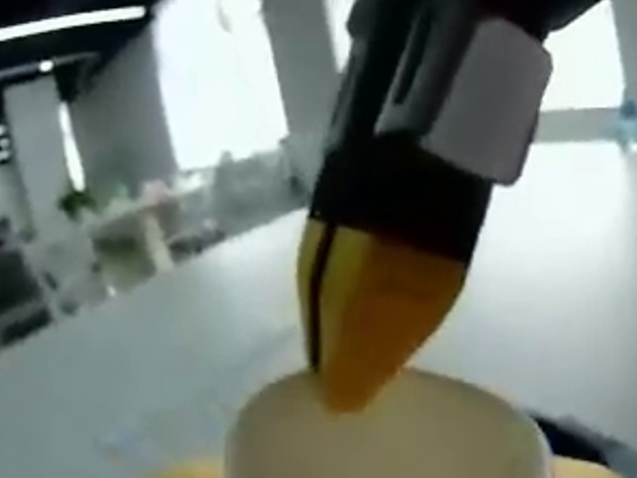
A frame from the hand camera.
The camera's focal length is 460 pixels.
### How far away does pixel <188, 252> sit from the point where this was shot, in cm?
281.0 cm

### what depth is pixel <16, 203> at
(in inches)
189.7 in

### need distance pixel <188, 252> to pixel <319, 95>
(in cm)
139.2 cm

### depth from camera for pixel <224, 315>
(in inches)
27.6 in

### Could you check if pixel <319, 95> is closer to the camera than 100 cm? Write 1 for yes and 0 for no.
0

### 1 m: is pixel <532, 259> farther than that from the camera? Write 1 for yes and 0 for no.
0

